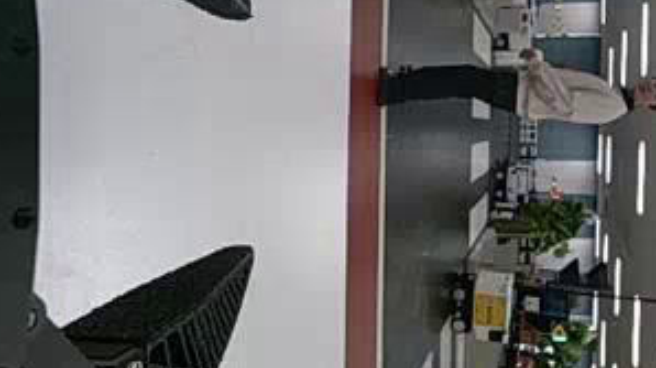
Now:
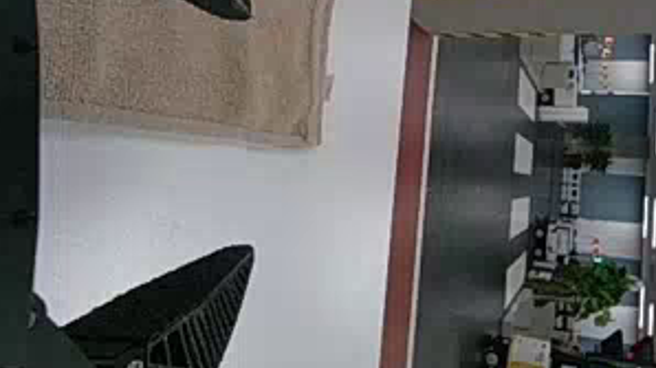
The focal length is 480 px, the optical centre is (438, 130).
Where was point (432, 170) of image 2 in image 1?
[390, 118]
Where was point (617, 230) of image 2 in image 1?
[573, 168]
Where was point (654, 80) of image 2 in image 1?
[606, 20]
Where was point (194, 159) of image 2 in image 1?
[159, 90]
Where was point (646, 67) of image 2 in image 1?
[598, 7]
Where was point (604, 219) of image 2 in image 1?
[561, 158]
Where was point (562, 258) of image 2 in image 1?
[522, 198]
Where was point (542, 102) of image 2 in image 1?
[497, 47]
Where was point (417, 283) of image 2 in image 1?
[382, 227]
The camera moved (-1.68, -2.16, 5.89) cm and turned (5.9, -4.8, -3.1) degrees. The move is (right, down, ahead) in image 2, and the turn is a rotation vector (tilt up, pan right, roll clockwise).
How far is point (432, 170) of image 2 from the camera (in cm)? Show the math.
In image 1: (390, 118)
Lens distortion: small
Corrected for the turn = (390, 118) rotated by (-5.9, 4.8, 3.1) degrees = (430, 166)
Shift in y = 166 - 170 = -4 px, too small to triangulate
Estimated depth ~ 335.1 cm
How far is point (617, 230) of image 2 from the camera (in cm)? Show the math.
In image 1: (573, 168)
Lens distortion: small
Corrected for the turn = (573, 168) rotated by (-5.9, 4.8, 3.1) degrees = (616, 229)
Shift in x = 616 - 617 = -1 px, too small to triangulate
Estimated depth ~ 1039.0 cm
